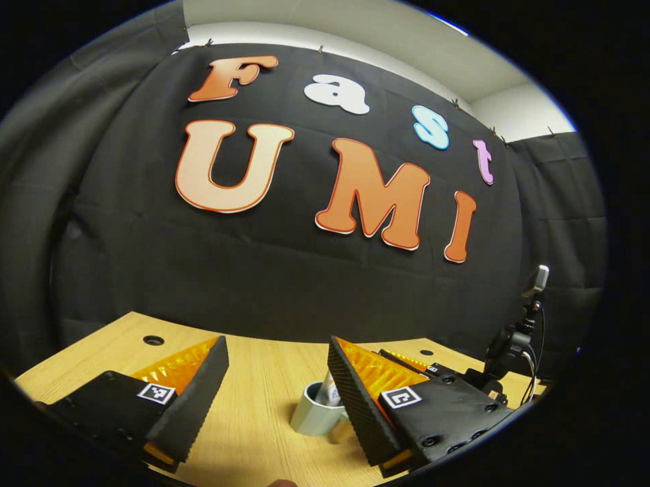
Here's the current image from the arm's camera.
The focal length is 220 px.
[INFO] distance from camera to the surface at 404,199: 0.70 metres
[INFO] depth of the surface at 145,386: 0.04 metres
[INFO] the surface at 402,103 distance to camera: 0.71 metres
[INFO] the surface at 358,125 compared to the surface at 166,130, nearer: the surface at 166,130
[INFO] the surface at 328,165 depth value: 0.60 metres
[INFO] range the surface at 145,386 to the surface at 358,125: 0.81 metres
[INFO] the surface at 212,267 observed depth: 0.53 metres
